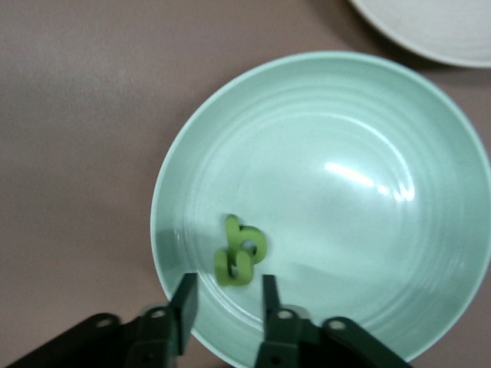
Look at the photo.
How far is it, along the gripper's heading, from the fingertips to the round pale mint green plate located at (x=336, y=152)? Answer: 2.8 cm
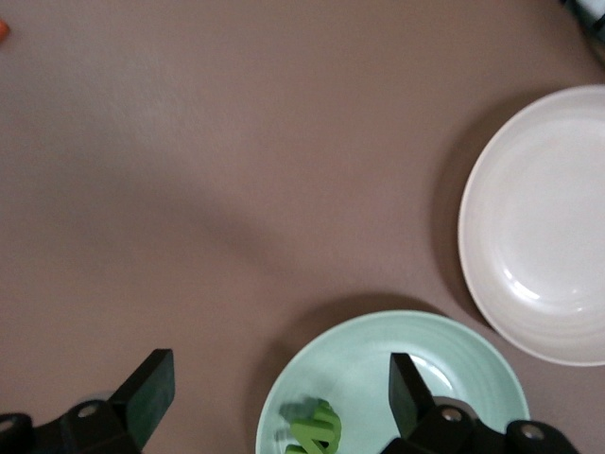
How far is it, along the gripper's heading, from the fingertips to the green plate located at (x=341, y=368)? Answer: 10.4 cm
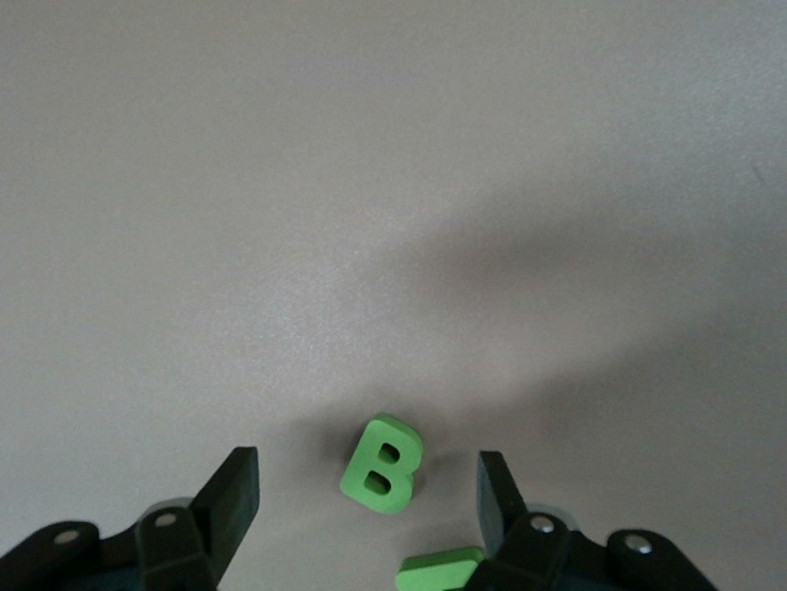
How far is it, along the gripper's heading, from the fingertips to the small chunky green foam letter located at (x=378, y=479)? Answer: 1.0 cm
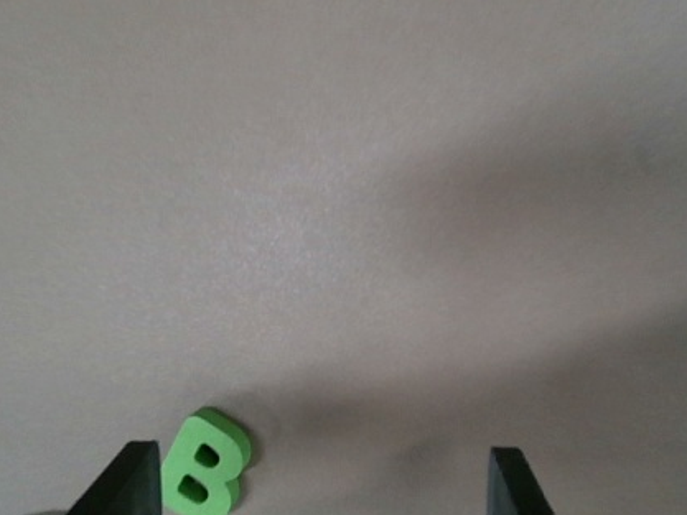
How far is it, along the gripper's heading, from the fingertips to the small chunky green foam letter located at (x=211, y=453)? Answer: 3.6 cm
